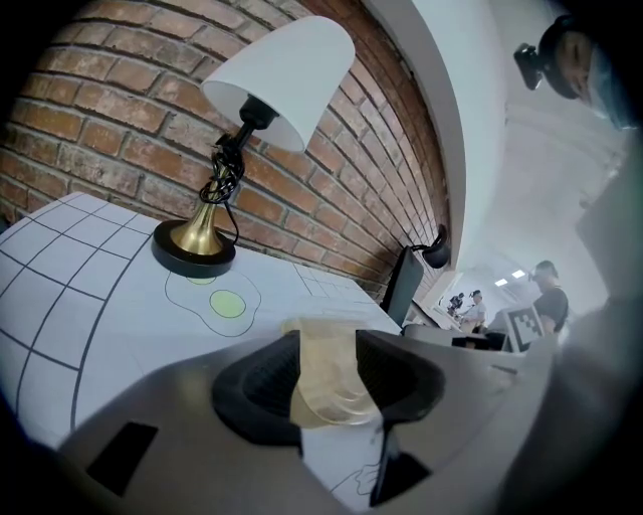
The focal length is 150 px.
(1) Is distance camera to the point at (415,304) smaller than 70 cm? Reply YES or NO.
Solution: NO
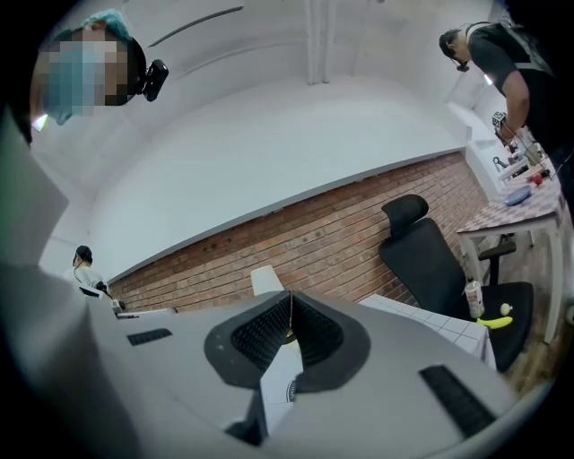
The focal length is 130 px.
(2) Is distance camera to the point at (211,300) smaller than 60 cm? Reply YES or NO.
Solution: NO
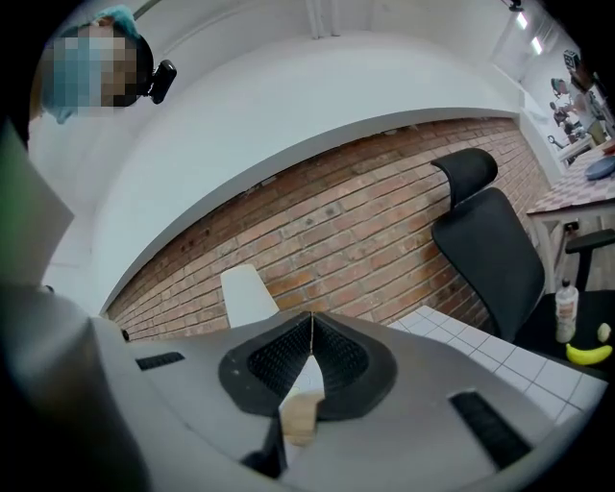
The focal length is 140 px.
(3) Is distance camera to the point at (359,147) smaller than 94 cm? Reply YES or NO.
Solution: YES
